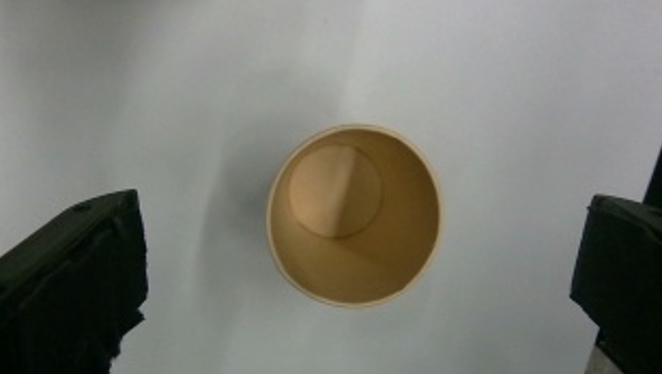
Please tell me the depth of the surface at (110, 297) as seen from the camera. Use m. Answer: 0.077 metres
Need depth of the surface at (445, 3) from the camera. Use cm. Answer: 25.8 centimetres
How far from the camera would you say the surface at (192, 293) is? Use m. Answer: 0.265 metres
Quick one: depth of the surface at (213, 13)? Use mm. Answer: 246 millimetres
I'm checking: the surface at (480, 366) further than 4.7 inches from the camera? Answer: Yes
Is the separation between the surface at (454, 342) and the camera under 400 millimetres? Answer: Yes
